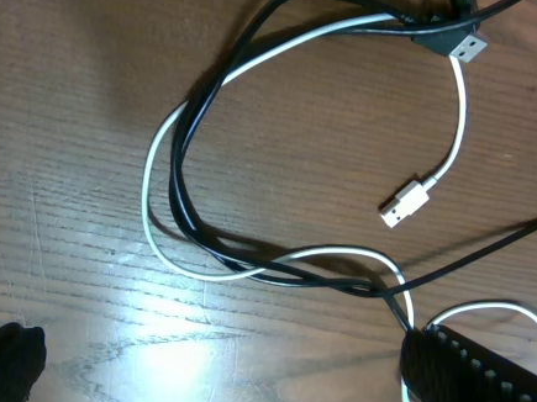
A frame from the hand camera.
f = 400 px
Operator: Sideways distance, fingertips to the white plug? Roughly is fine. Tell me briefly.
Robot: Something like 0.10m right.
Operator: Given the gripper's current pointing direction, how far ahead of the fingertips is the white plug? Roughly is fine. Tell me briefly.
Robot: Around 0.13m forward.
